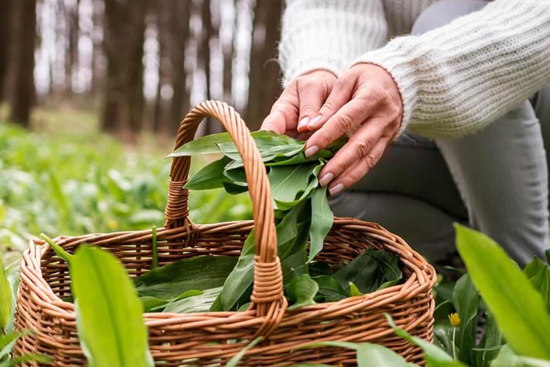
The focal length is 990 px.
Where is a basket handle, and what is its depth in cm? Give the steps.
Position in the image: (260, 199)
Opposite edges: (196, 106), (278, 321)
Size in pixels = √((278 - 196)² + (321 - 106)²) = 230 px
Real size ≈ 21.2 cm
Depth = focal length × real size / size in pixels = 990 × 21.2 / 230 = 91.3 cm
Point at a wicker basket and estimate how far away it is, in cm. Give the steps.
Position in the image: (227, 328)
Opposite edges: (18, 294), (432, 285)
Size in pixels = √((432 - 18)² + (294 - 285)²) = 414 px
Real size ≈ 38.8 cm
Depth = focal length × real size / size in pixels = 990 × 38.8 / 414 = 92.8 cm
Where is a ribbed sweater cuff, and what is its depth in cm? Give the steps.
Position in the image: (398, 76)
Opposite edges: (379, 48), (413, 109)
Size in pixels = √((413 - 379)² + (109 - 48)²) = 70 px
Real size ≈ 7.8 cm
Depth = focal length × real size / size in pixels = 990 × 7.8 / 70 = 110.3 cm
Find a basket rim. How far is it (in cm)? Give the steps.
Position in the image: (247, 316)
Opposite edges: (23, 279), (434, 279)
Size in pixels = 434 - 23 = 411 px
Real size ≈ 39.5 cm
Depth = focal length × real size / size in pixels = 990 × 39.5 / 411 = 95.1 cm
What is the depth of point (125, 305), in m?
0.83
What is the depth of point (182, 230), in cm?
120.2
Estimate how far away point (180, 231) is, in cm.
120.1
